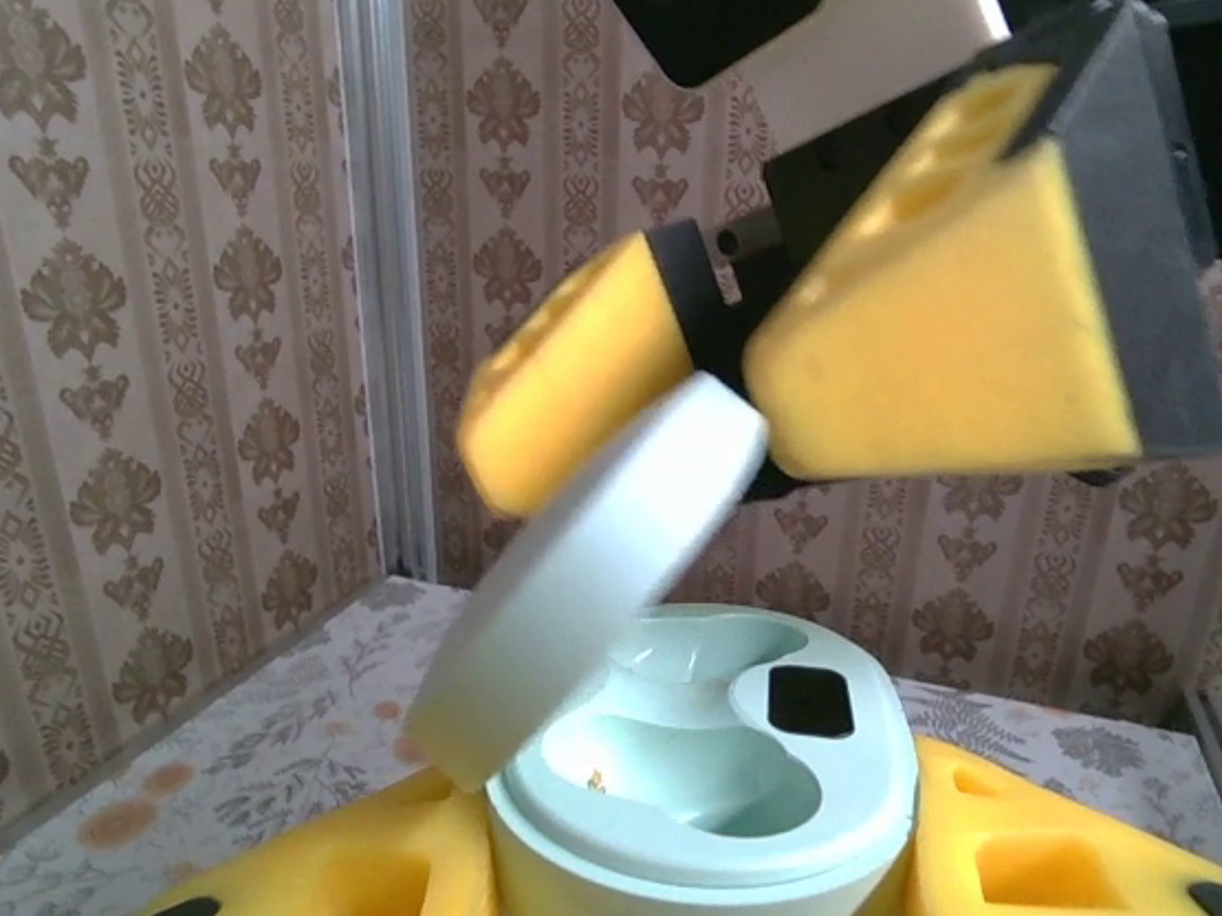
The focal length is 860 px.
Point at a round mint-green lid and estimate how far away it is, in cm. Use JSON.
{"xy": [586, 580], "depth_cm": 6.2}
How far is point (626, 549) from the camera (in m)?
0.063
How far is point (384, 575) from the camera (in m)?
0.875
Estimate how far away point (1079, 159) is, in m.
0.087
